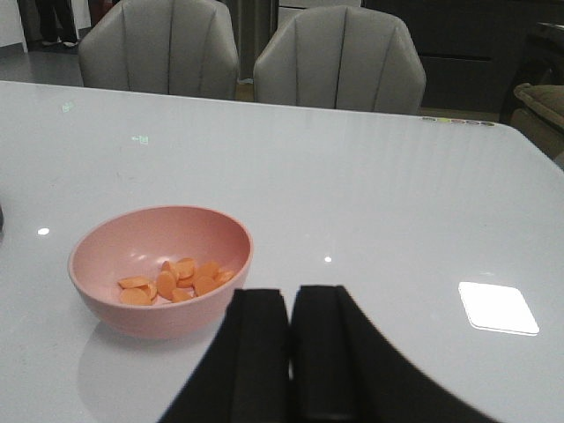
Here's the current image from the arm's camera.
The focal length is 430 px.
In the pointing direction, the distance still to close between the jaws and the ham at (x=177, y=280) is 22 cm.
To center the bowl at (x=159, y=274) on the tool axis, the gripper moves 11 cm to the left and 12 cm down.
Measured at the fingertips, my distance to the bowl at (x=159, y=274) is 28 cm.
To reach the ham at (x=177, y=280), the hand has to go left.
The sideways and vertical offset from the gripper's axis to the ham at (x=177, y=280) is 9 cm to the left and 12 cm down.
